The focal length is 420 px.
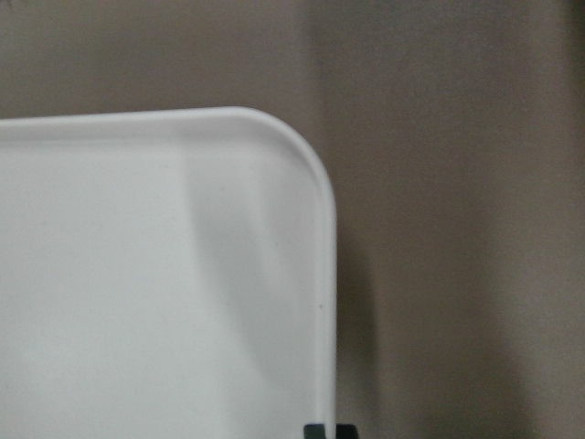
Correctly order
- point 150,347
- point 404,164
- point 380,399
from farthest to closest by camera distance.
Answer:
1. point 380,399
2. point 404,164
3. point 150,347

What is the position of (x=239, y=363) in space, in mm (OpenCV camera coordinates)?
(-26, 70, 202)

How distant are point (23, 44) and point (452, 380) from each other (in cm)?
35.8

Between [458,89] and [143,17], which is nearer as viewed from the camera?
[458,89]

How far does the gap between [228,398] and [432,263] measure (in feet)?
0.42

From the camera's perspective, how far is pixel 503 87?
0.21m

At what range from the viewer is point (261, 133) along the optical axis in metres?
0.22

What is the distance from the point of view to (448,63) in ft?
0.70

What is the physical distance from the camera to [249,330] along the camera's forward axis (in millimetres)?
206

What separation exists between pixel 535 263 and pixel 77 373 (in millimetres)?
243

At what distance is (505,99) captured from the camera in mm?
210

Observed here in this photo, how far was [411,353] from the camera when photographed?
24.8 centimetres

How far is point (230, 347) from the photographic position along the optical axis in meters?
0.20

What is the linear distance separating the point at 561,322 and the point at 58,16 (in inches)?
14.08

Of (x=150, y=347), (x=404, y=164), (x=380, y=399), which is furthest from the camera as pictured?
(x=380, y=399)

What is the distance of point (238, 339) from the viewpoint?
20.3 centimetres

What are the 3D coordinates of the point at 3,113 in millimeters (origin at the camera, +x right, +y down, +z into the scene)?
(-215, -77, 312)

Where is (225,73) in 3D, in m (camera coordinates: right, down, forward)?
(-0.041, -0.086, 0.253)

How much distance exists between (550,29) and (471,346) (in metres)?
0.17

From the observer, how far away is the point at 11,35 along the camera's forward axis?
0.30 meters

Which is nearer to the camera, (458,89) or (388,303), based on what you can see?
(458,89)

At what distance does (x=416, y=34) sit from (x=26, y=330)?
253 millimetres

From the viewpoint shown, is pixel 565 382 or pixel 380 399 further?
pixel 380 399
